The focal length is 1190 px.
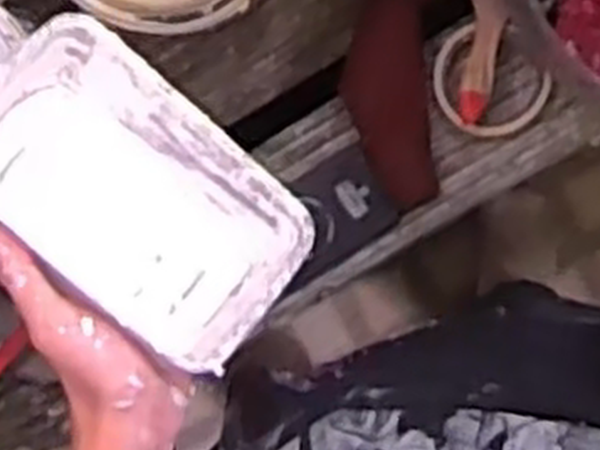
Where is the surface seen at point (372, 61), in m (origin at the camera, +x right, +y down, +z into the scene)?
(0.059, -0.134, 0.983)

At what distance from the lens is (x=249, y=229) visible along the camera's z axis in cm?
62.3

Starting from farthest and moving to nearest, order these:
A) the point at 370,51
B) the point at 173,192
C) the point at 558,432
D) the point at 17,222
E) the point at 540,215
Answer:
the point at 540,215 > the point at 370,51 > the point at 173,192 > the point at 17,222 > the point at 558,432

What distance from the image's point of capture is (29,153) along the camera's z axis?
23.33 inches

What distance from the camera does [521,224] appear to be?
1.530m

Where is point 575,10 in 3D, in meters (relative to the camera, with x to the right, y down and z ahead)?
(0.205, -0.159, 0.899)

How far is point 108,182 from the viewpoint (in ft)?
1.998

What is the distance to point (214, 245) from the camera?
2.028 feet

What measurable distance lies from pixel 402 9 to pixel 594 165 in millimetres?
665

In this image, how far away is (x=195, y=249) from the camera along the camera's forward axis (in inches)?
24.13

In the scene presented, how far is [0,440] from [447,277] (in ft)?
2.325

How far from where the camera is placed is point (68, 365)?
543mm

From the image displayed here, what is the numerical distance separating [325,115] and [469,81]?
136 millimetres

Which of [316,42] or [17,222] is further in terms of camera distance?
[316,42]

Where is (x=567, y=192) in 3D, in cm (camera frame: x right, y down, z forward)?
(34.7, -4.2, 155.9)

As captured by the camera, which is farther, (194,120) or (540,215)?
(540,215)

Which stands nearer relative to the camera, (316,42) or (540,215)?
(316,42)

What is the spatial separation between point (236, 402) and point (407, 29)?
43.0 cm

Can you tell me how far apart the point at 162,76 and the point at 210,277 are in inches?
4.17

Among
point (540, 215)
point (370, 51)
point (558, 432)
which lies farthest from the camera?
point (540, 215)

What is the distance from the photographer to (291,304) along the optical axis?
41.28 inches

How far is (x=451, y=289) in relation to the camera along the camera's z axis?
61.69 inches

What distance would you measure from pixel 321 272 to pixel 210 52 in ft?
0.697
